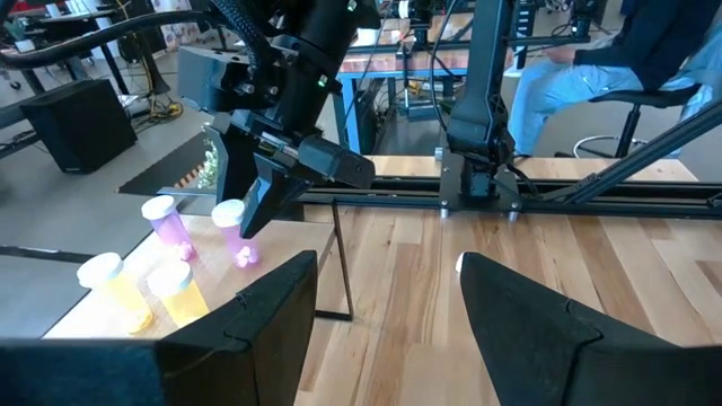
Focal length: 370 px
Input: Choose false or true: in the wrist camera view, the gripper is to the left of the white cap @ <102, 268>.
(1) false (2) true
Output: (1) false
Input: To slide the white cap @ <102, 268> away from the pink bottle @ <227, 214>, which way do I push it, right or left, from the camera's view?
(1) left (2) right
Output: (1) left
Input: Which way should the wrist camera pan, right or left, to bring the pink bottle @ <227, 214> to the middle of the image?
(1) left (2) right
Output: (1) left
